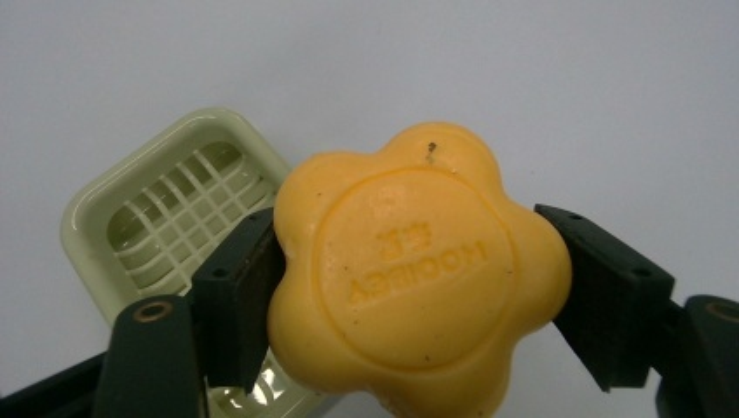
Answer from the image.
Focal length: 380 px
1. which of the spot at pixel [631, 145] and the orange flower-shaped soap at [419, 269] does the camera see from farther away
The spot at pixel [631, 145] is further.
2. Can you tell how far the pale green soap dish at [164, 229] is from the camera, in centimetres? Roughly is fine.
I'd say 16 centimeters.
3. camera to the spot at pixel [403, 26] distance pls
Give it in centimetres. Roughly is fine.
Roughly 21 centimeters.
4. Where along the depth axis is the spot at pixel [502, 262], counting from the camera, in centimetres? Roughly is fine.
Approximately 7 centimeters.
5. From this vantage point, how far off is the spot at pixel [126, 225], in centimetres? Roughly is fine.
That's 16 centimeters.
6. Please report the distance between the lens and the spot at pixel [265, 262]. Give it in centimetres. Roughly is fine.
Around 8 centimeters.
7. Give me the range from the camera to the spot at pixel [612, 94]. Give it in centimetres. Roughly is fine.
It's 19 centimeters away.
